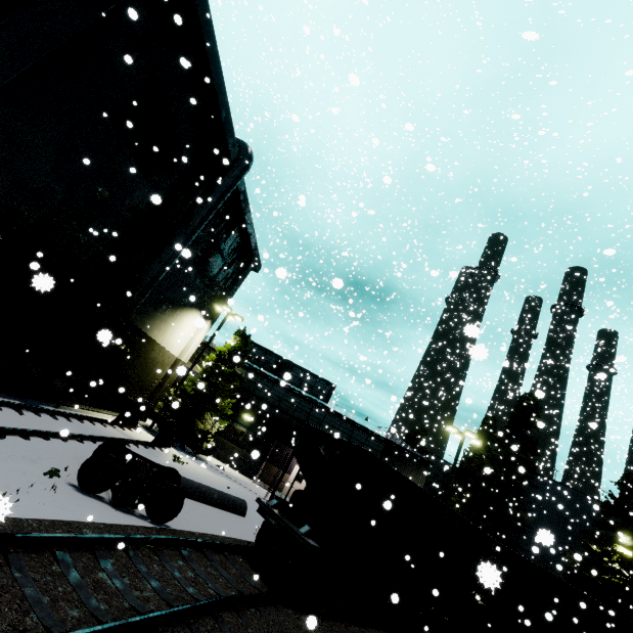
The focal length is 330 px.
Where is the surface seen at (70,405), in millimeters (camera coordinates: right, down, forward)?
(-12311, 4442, 16198)

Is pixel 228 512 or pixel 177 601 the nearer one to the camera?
pixel 177 601

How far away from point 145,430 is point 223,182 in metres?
16.4

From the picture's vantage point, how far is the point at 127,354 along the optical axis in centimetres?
1936

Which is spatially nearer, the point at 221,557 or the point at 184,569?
the point at 184,569

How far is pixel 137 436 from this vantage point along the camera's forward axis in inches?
697

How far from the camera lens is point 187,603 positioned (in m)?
6.16

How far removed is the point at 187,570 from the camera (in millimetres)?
7340

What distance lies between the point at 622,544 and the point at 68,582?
3960 cm

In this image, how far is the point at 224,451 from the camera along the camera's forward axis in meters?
26.0

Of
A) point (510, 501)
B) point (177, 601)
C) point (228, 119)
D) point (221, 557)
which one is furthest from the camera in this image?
point (510, 501)

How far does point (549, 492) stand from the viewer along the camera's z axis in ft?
110

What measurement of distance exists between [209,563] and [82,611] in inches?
160

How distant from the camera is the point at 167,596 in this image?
19.7 feet

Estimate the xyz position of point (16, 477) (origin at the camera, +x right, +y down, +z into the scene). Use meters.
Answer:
(-6.88, 3.68, 7.41)

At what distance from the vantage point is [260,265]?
97.2 feet

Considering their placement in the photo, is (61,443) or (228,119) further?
(228,119)

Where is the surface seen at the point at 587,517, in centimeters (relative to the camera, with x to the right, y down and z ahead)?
(2398, 1783, 2897)

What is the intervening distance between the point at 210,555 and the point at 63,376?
37.8 feet

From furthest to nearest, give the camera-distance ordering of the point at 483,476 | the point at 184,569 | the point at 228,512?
the point at 483,476 → the point at 228,512 → the point at 184,569

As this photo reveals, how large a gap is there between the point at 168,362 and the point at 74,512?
707 inches

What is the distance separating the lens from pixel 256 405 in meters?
27.5

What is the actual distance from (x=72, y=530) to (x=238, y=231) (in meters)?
21.5
